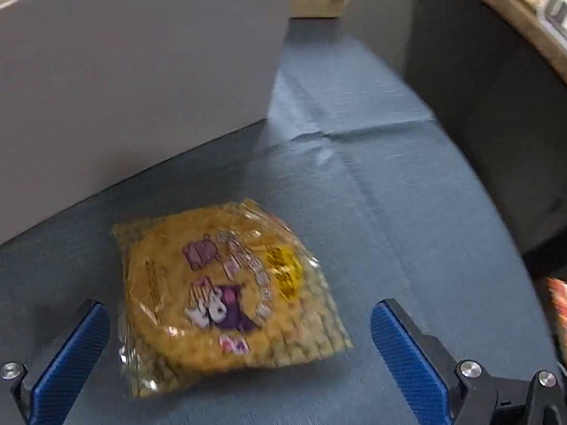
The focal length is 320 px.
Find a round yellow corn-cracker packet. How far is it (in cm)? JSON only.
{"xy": [215, 277], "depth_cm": 13.2}
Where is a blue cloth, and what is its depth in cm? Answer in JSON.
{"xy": [350, 157], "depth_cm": 19.8}
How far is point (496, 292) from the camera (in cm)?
16.1
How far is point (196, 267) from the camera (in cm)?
13.3
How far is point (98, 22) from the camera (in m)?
0.091
